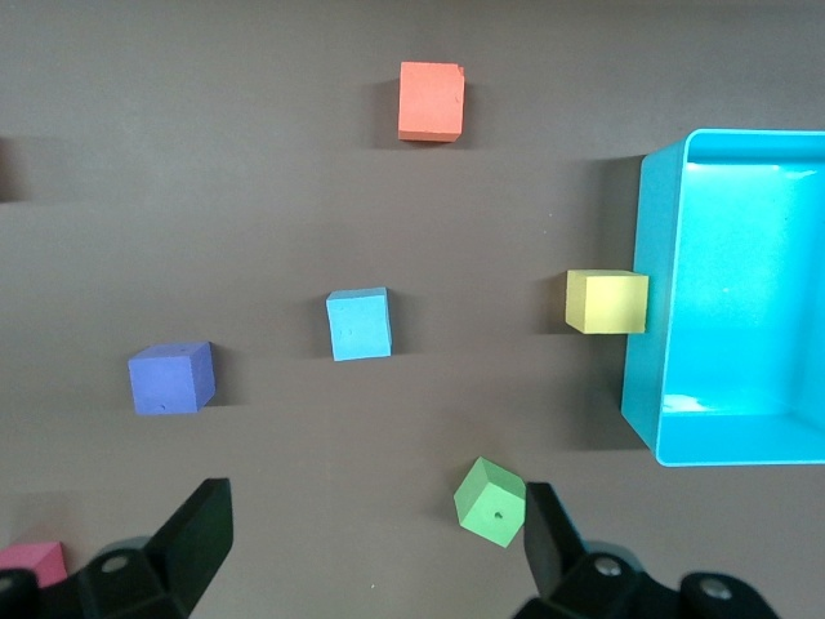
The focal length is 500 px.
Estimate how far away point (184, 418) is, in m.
0.56
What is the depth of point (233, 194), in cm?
52.1
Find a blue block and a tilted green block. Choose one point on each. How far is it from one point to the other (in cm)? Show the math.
Blue block: at (360, 323), depth ≈ 49.4 cm
Tilted green block: at (491, 502), depth ≈ 53.5 cm
Difference in the image plane ≈ 23.7 cm
Depth difference = 53.5 − 49.4 = 4.1 cm
Distance = √(difference in the image plane² + depth difference²) = √(23.7² + 4.1²) = 24.1 cm
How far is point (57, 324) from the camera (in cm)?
53.8
